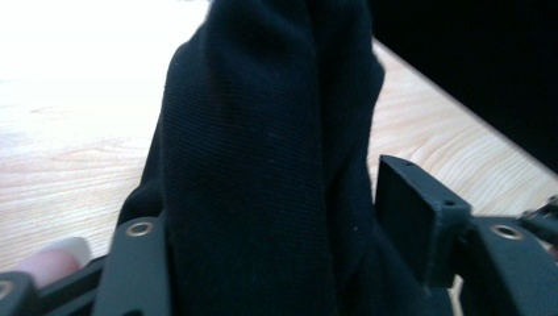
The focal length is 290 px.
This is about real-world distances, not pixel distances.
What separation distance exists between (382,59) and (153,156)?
1.236 feet

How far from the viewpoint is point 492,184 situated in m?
0.307

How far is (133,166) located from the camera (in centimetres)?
21.3

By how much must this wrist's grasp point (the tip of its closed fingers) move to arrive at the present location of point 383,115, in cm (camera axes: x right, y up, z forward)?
(11.6, 5.9, 22.9)

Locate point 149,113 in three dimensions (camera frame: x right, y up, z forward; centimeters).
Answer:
(-11.5, 3.9, 25.2)

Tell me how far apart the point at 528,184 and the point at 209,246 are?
39.9 cm

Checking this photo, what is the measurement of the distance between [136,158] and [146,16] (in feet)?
0.776

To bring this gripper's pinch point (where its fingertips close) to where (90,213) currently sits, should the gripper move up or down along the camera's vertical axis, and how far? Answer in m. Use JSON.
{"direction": "down", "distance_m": 0.028}

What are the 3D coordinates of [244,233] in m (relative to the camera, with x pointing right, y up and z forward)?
(-0.007, -0.016, 0.059)

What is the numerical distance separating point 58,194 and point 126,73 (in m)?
0.144

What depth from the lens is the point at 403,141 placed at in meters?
0.318

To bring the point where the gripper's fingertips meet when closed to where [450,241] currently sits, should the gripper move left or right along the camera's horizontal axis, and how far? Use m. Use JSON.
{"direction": "right", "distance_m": 0.036}

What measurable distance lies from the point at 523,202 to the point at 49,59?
0.497 m

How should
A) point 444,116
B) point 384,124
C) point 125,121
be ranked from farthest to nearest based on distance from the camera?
point 444,116, point 384,124, point 125,121

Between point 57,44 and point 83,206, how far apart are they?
20.0cm

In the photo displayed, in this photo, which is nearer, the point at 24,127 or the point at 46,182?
the point at 46,182

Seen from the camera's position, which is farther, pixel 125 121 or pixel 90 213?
pixel 125 121

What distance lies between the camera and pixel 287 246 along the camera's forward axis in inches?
2.29

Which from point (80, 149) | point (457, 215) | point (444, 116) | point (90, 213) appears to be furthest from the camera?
point (444, 116)

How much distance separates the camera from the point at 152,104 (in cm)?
26.0

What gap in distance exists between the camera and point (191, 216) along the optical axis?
6.1cm

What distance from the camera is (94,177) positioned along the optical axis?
0.654ft

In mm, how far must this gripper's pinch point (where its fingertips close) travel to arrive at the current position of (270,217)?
57

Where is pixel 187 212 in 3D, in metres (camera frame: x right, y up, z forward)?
(-0.019, -0.012, 0.061)

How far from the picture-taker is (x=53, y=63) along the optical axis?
26.4 cm

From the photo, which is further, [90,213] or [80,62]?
[80,62]

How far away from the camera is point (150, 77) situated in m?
0.286
